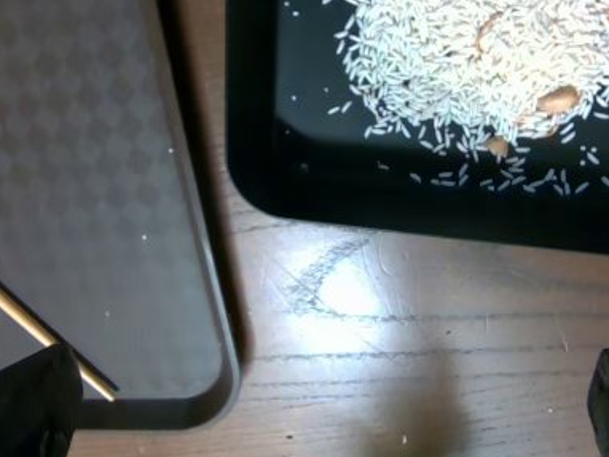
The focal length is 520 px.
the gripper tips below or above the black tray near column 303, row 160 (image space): below
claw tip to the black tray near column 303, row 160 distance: 165 millimetres
